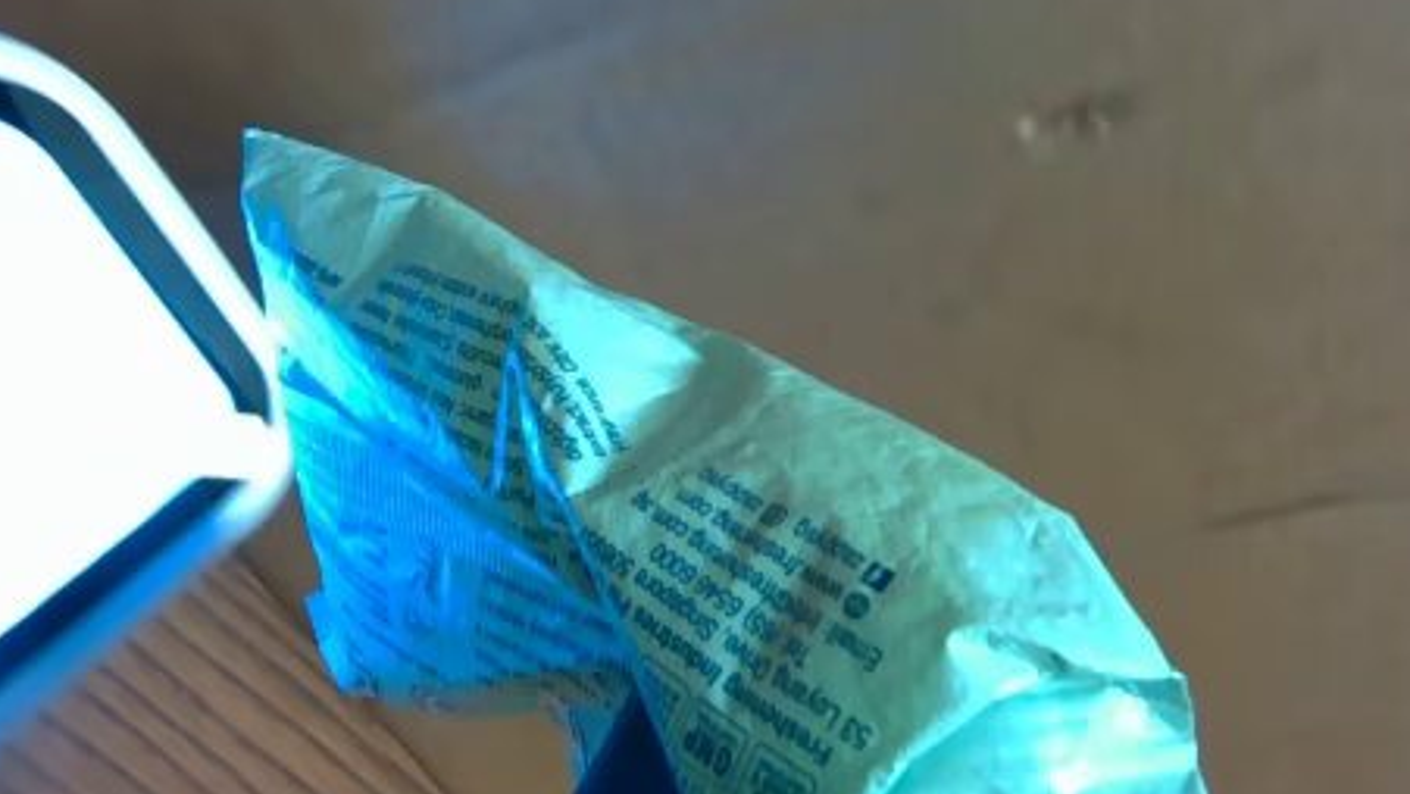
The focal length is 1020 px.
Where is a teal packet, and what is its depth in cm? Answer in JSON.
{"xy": [623, 517], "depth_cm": 8.1}
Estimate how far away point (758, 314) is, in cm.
20.7
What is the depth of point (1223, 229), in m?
0.181
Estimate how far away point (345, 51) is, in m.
0.194
